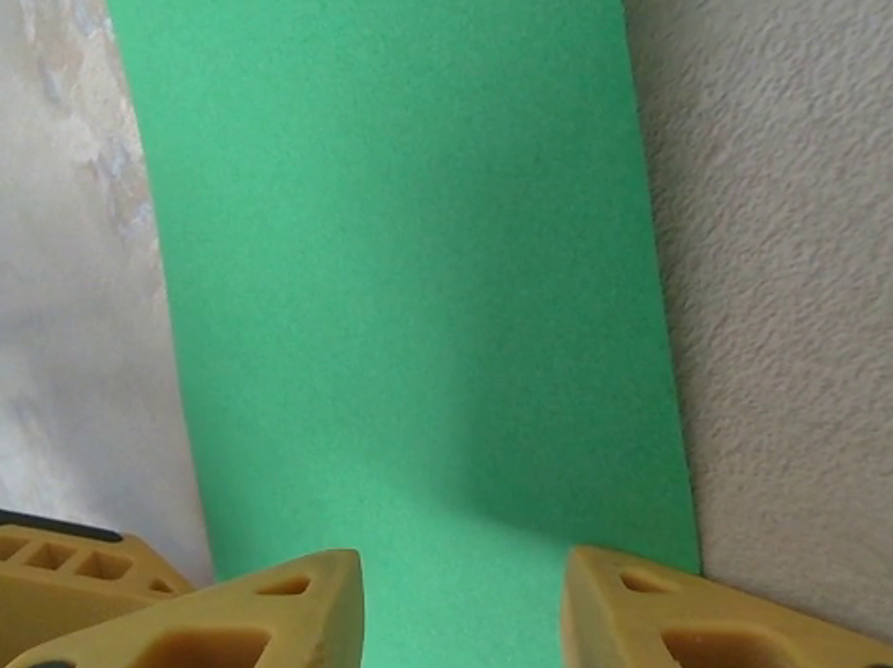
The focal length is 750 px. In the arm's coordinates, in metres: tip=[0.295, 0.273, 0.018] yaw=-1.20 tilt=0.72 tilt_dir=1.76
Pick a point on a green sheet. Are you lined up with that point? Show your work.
Green sheet: at (376, 51)
Going straight down, the gripper lands at: (501, 557)
Offset right in the picture ≈ -0.019 m
Offset up in the picture ≈ 0.063 m
Picture right, in the arm's axes = (cos(yaw), sin(yaw)) = (cos(-1.20), sin(-1.20)) = (0.362, -0.932)
Picture up, in the arm's axes = (-sin(yaw), cos(yaw)) = (0.932, 0.362)
Move = offset right × picture right + offset up × picture up = -0.019 × (0.362, -0.932) + 0.063 × (0.932, 0.362) = (0.052, 0.041) m
Target = tip + move = (0.295, 0.273) + (0.052, 0.041) = (0.347, 0.314) m
Length of the move = √(0.052² + 0.041²) = 0.066 m
Lined up (within 0.02 m)? 0.066 ≥ 0.02, so no
